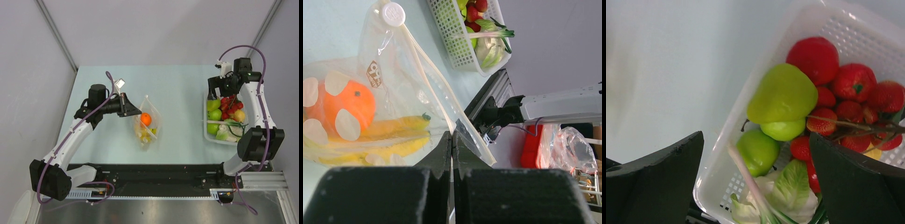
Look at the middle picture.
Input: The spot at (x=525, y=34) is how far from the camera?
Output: 0.703 m
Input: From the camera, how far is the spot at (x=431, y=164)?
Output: 0.083 m
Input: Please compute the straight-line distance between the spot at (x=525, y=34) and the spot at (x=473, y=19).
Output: 0.297 m
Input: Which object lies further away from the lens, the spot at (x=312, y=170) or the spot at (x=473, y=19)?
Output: The spot at (x=473, y=19)
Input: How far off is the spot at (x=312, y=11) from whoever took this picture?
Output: 0.286 m
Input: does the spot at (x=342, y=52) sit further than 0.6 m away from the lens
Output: No
